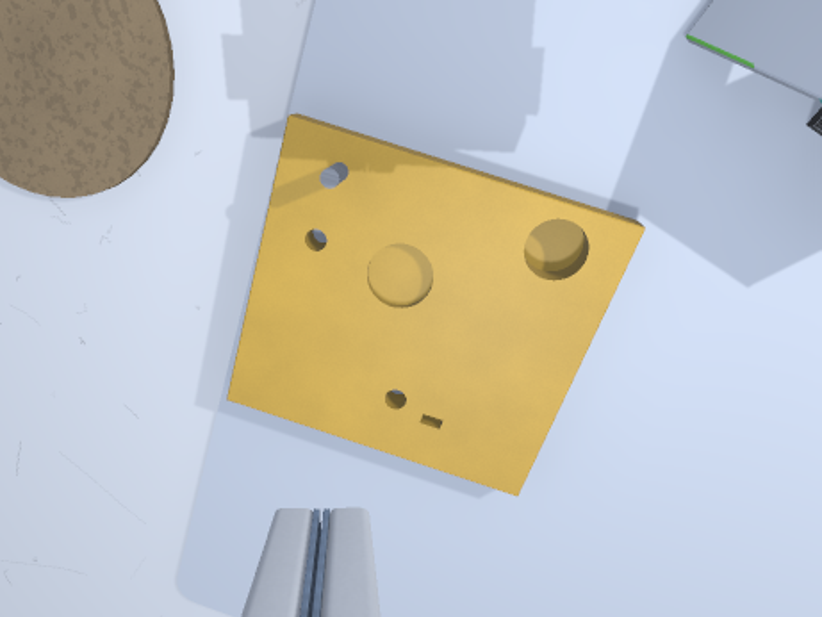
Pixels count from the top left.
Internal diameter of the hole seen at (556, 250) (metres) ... 0.02
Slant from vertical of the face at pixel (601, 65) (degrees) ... 90
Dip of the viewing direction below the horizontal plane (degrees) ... 70
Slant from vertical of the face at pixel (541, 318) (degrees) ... 90
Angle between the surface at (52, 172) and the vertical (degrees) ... 90
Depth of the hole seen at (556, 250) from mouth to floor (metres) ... 0.01
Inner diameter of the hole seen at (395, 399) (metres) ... 0.01
